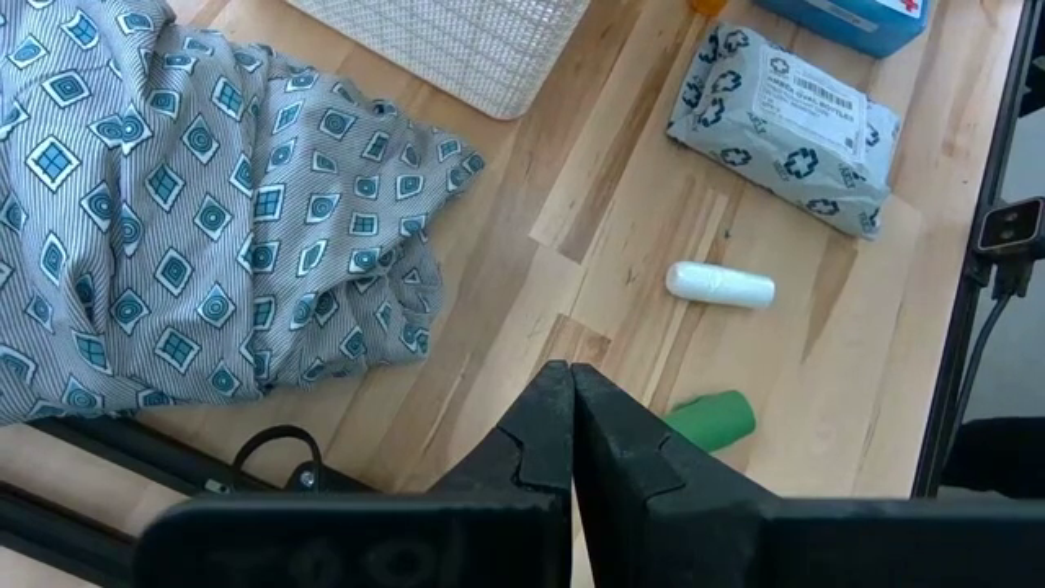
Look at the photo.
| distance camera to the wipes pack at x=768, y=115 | 40 cm |
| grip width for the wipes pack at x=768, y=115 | 11 cm |
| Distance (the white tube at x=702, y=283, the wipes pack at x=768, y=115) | 14 cm |
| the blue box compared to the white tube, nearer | the white tube |
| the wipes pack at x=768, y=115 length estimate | 18 cm |
